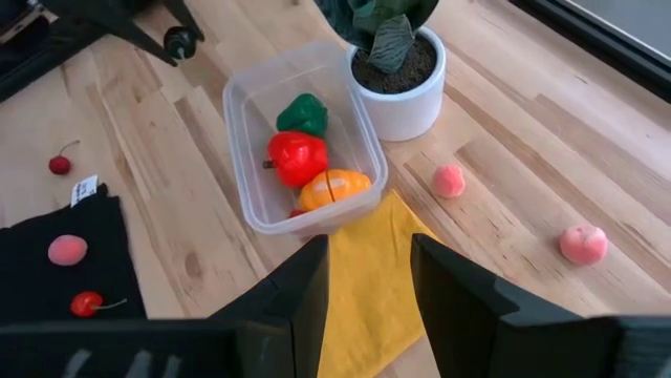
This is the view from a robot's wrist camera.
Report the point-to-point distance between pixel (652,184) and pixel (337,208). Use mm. Roughly 283 millimeters in a straight line.
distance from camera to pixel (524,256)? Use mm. About 300 millimeters from the camera.
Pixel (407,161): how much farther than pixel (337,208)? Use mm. By about 89 millimeters.
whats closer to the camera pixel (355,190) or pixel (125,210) Pixel (355,190) is in front.
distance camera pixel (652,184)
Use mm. The camera is 300 millimeters from pixel (652,184).
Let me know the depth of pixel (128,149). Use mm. I'd say 442 millimeters.
